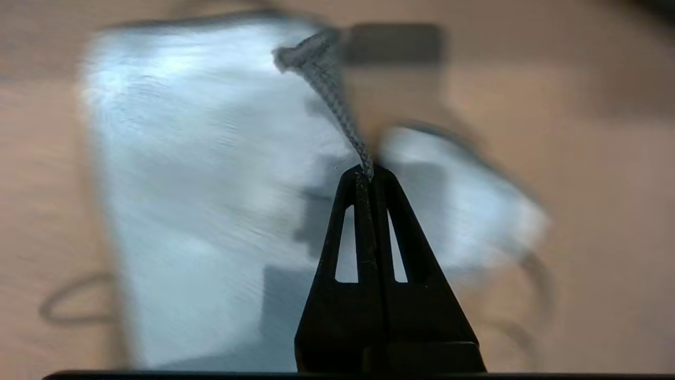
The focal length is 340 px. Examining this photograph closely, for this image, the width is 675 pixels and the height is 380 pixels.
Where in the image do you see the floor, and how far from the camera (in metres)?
[607, 211], 0.163 metres

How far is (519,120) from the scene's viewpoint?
0.495ft

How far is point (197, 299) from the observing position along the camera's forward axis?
0.176 m

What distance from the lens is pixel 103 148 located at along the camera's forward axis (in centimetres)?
15.4

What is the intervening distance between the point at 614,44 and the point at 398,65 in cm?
8.9

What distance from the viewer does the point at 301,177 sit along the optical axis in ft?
0.502

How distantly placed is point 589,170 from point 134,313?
0.236 metres

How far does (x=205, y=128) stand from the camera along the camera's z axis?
0.482ft

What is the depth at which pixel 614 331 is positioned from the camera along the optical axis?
0.185 m

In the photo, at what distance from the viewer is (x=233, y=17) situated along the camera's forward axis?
14.1 centimetres

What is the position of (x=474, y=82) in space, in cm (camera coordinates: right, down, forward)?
(5.8, -4.8, 14.6)

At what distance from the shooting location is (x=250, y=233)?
0.160m

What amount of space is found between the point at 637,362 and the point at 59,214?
31.5 cm

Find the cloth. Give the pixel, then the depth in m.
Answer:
(211, 158), 0.150 m

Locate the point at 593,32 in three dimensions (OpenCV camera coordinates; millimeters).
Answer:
(104, -66, 140)

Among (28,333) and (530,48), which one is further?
(28,333)

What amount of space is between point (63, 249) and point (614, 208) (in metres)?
0.270
